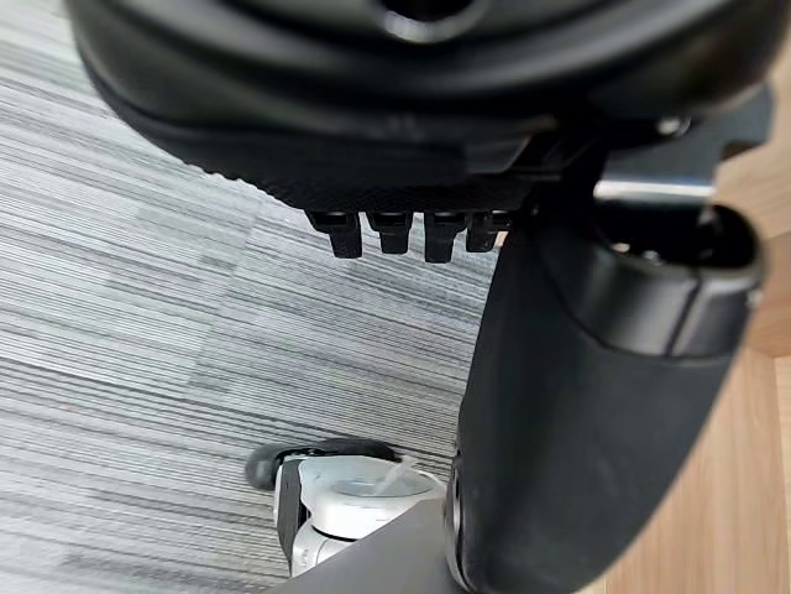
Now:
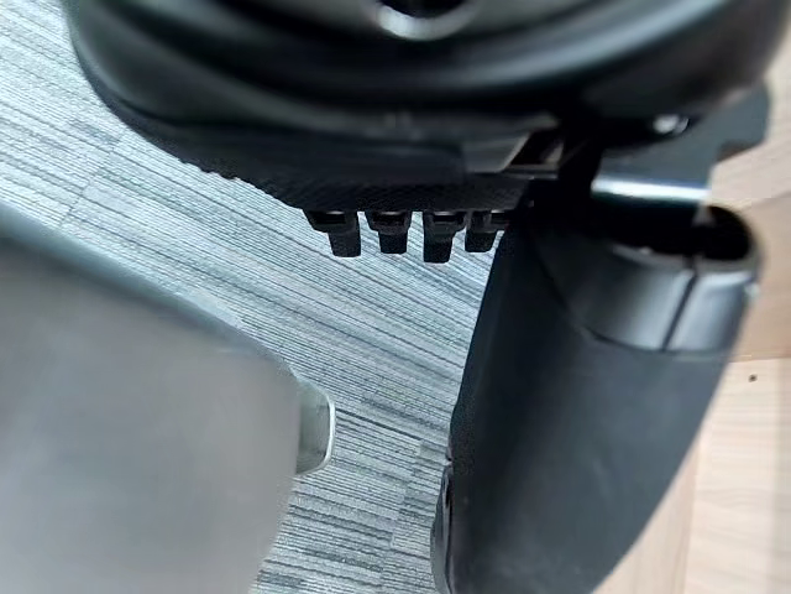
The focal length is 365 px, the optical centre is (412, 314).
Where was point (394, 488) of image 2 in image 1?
hidden
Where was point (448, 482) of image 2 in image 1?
on the gripper
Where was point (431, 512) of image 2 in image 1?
hidden
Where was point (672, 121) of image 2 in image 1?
on the gripper
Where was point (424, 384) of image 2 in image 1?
hidden
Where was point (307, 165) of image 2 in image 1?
on the gripper
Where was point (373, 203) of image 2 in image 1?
on the gripper
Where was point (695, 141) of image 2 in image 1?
on the gripper
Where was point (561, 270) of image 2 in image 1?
on the gripper
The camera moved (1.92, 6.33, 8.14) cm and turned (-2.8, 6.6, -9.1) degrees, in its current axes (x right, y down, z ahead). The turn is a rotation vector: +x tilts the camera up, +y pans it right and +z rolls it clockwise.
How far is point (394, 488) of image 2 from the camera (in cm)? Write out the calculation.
In image 1: hidden, so can't triangulate
Depth by eye ≈ 46.8 cm
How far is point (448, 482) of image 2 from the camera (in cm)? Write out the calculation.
In image 1: it moves with the camera, so can't triangulate
Depth by eye ≈ 7.0 cm
